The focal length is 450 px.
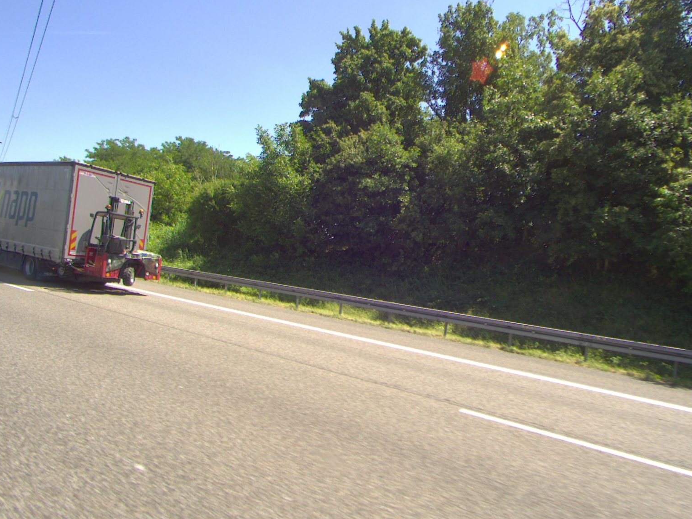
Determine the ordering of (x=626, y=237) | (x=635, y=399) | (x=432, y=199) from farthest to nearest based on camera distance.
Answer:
(x=432, y=199), (x=626, y=237), (x=635, y=399)

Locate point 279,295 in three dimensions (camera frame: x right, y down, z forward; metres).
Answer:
(-2.96, 1.55, 20.02)

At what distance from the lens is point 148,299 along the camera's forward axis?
540 inches

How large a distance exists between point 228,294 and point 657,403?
15.4 meters

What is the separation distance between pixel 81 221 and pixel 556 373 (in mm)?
13077

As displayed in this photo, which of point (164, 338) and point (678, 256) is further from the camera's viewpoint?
point (678, 256)

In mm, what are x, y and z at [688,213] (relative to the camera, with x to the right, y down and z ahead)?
(10653, -1387, 13512)

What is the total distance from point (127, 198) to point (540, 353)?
1259cm

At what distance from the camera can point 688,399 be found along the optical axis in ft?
26.5

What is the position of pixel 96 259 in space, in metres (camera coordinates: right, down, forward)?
(-7.24, 0.00, 13.44)

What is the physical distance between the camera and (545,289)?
17317mm

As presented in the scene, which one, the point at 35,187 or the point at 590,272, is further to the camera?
the point at 590,272

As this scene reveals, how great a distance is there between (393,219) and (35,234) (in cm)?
1580

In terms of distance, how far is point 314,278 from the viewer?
2209 centimetres

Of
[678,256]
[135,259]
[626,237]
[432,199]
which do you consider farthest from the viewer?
[432,199]

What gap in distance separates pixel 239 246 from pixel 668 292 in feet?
72.1

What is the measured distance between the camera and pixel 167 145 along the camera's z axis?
183 ft

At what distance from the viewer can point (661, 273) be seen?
1666 cm

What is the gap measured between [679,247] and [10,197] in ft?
72.3

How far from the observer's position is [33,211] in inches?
586

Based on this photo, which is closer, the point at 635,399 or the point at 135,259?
the point at 635,399

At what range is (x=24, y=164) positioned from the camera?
15.4 m

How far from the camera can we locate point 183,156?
186 feet
